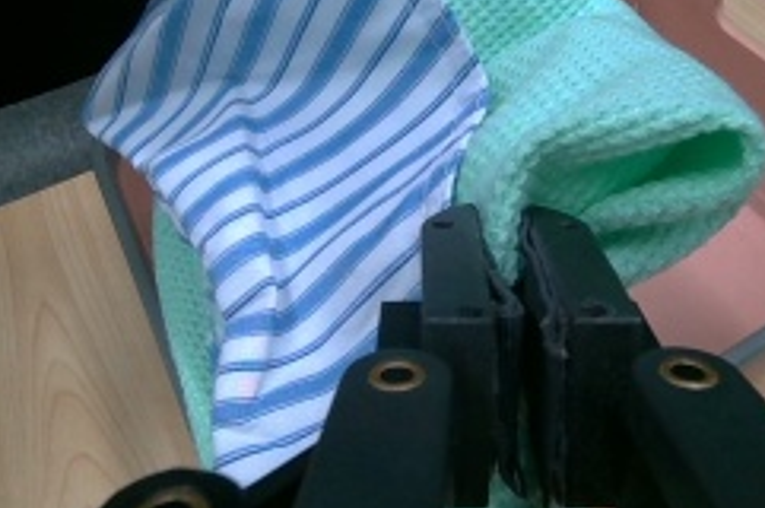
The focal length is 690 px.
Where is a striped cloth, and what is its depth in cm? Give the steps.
Pixel: (290, 100)
Edges: (170, 212), (488, 91)
Apparent span = sqrt((488 - 170)**2 + (212 - 91)**2) = 340 px
True span ~ 6.4 cm
Depth = focal length * true span / apparent span = 690 * 6.4 / 340 = 13.0 cm
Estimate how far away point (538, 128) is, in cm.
9.7
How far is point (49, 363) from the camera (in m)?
0.285
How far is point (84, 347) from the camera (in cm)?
28.9
